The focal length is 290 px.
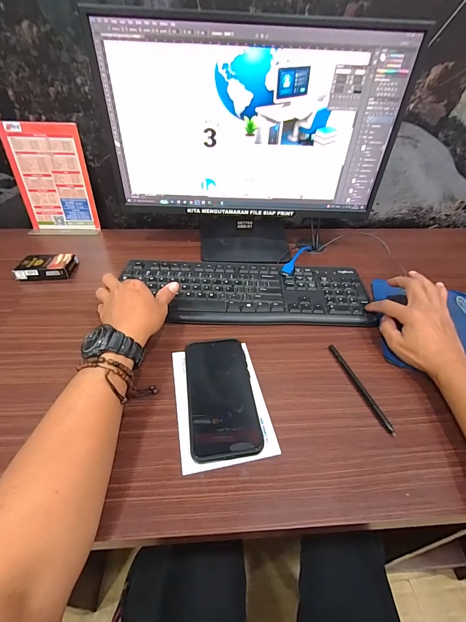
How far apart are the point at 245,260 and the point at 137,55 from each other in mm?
358

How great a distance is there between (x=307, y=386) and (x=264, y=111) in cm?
44.5

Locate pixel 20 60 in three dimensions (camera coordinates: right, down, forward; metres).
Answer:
(-0.373, -0.439, 0.516)

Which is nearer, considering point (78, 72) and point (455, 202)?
point (78, 72)

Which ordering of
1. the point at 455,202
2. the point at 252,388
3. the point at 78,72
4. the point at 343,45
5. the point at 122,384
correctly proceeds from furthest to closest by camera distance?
the point at 455,202 > the point at 78,72 > the point at 343,45 > the point at 252,388 > the point at 122,384

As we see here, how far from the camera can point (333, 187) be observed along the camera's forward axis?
56.9cm

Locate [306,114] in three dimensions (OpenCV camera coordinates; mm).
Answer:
(123, -329, 492)

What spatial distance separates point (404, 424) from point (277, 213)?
0.43m

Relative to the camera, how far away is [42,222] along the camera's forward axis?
675 millimetres

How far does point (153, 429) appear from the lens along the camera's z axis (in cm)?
34.0

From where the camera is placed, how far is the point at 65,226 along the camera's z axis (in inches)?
26.99

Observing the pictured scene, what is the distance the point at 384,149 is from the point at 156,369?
0.54 m

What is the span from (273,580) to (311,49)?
3.883 feet

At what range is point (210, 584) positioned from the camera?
44.4 centimetres

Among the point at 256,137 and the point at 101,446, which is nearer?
the point at 101,446

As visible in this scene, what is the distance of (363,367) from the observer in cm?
41.1

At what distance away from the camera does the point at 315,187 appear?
571 millimetres

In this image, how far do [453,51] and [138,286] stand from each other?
0.71 meters

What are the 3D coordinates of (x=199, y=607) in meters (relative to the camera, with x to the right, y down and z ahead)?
(-0.047, 0.421, 0.416)

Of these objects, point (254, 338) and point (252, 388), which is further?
point (254, 338)

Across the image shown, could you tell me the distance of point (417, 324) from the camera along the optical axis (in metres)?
0.39

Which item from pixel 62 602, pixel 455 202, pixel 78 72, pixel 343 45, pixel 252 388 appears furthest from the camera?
pixel 455 202

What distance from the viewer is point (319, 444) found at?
1.097ft
